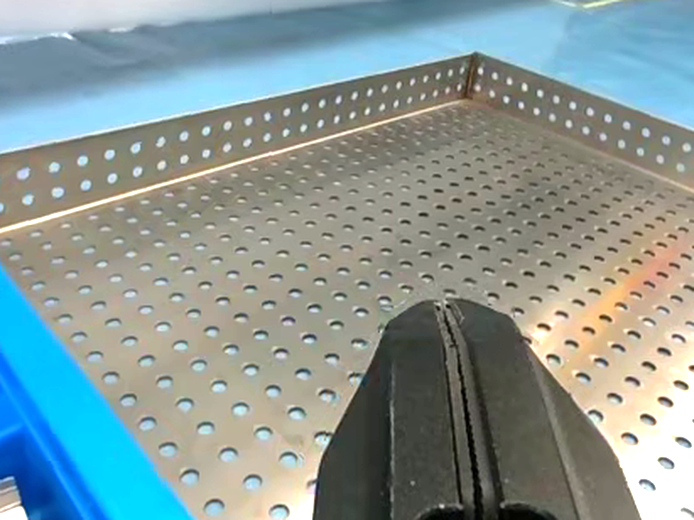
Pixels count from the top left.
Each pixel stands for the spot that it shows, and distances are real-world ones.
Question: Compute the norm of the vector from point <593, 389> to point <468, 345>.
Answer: 8.9 in.

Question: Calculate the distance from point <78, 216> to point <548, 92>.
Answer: 14.1 in.

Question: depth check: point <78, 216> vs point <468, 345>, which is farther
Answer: Point <78, 216>.

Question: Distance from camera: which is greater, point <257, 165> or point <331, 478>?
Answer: Point <257, 165>.

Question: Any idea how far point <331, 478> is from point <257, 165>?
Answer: 14.9 in.

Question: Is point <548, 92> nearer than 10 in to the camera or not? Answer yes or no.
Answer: No.

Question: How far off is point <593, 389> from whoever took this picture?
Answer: 11.2 in.

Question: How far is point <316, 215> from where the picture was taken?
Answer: 15.4 in.

